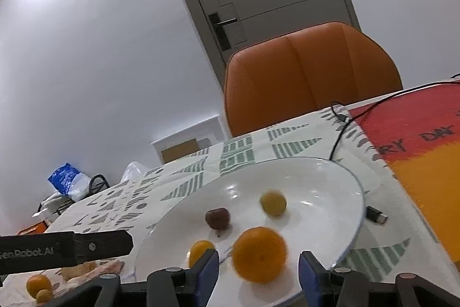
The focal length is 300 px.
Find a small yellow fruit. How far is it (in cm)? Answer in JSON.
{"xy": [274, 202], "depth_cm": 28.2}
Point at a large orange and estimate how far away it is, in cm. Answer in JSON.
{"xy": [258, 253], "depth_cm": 18.4}
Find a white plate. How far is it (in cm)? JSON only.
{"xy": [321, 221], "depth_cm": 25.2}
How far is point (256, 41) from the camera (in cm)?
155.3
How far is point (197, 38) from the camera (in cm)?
153.8
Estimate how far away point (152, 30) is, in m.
1.506
